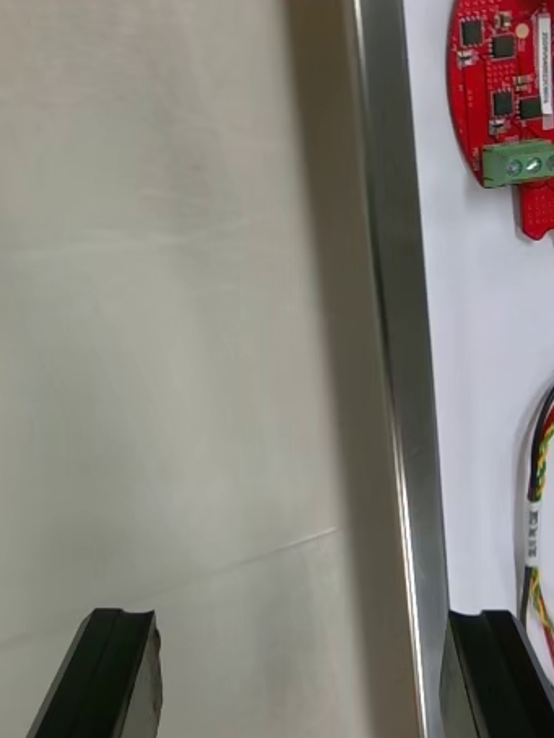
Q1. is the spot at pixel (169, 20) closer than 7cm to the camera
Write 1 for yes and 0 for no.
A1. 0

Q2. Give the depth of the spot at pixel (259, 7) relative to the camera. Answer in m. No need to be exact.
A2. 0.14

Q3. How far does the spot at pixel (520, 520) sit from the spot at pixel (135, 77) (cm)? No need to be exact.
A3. 17

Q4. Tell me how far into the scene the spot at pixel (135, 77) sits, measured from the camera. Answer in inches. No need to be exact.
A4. 5

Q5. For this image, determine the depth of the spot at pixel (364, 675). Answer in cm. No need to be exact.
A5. 21

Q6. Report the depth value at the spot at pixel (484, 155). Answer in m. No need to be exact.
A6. 0.16

